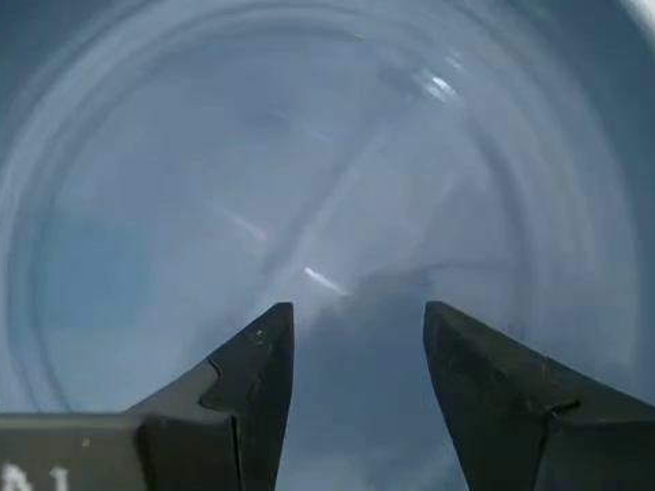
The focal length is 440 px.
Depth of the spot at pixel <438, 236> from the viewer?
I'd say 14.8 centimeters.
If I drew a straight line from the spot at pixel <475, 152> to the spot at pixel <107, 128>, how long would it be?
Around 13.4 centimeters, point to point.
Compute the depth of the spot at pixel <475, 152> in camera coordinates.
Roughly 15.1 centimeters from the viewpoint.
